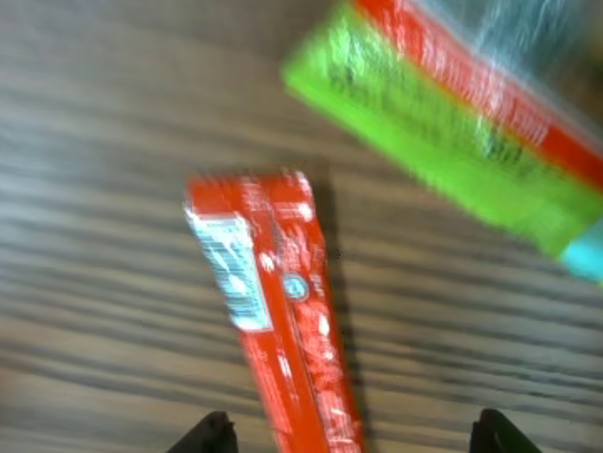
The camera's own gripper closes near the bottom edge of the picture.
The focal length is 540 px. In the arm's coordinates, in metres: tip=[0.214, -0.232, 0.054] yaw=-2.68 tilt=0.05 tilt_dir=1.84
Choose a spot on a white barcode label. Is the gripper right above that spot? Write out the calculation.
White barcode label: pixel (224, 236)
Where the gripper would land: (356, 255)
Error right in the picture ≈ -0.035 m
Error up in the picture ≈ 0.008 m
Picture right, in the arm's axes = (cos(yaw), sin(yaw)) = (cos(-2.68), sin(-2.68)) = (-0.895, -0.445)
Picture up, in the arm's axes = (-sin(yaw), cos(yaw)) = (0.445, -0.895)
Move = error right × picture right + error up × picture up = -0.035 × (-0.895, -0.445) + 0.008 × (0.445, -0.895) = (0.035, 0.008) m
Target = tip + move = (0.214, -0.232) + (0.035, 0.008) = (0.249, -0.224) m
Length of the move = √(0.035² + 0.008²) = 0.036 m
Lined up (within 0.02 m)? 0.036 ≥ 0.02, so no
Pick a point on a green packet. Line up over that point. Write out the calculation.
Green packet: pixel (380, 71)
Where the gripper would land: (356, 255)
Error right in the picture ≈ 0.005 m
Error up in the picture ≈ 0.051 m
Picture right, in the arm's axes = (cos(yaw), sin(yaw)) = (cos(-2.68), sin(-2.68)) = (-0.895, -0.445)
Picture up, in the arm's axes = (-sin(yaw), cos(yaw)) = (0.445, -0.895)
Move = error right × picture right + error up × picture up = 0.005 × (-0.895, -0.445) + 0.051 × (0.445, -0.895) = (0.018, -0.048) m
Target = tip + move = (0.214, -0.232) + (0.018, -0.048) = (0.232, -0.280) m
Length of the move = √(0.018² + (-0.048)²) = 0.051 m
Lined up before moving (within 0.02 m)? 0.051 ≥ 0.02, so no
